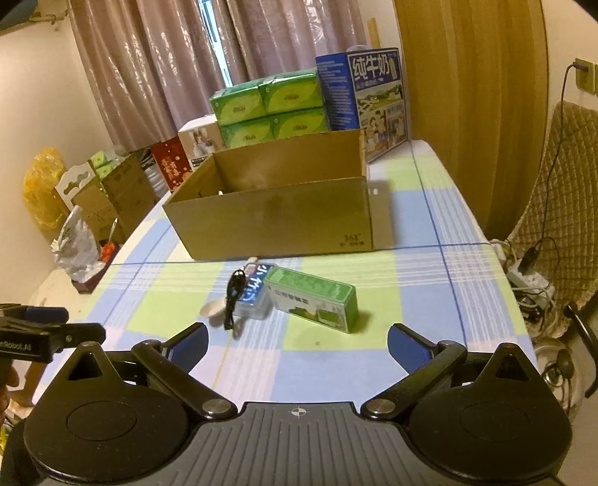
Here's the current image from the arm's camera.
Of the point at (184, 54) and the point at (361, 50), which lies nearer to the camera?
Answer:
The point at (361, 50)
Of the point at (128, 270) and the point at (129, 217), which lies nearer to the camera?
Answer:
The point at (128, 270)
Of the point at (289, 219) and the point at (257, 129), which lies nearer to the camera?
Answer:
The point at (289, 219)
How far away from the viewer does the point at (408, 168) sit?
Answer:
Approx. 596 millimetres
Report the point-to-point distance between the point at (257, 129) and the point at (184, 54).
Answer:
Approx. 1205 millimetres
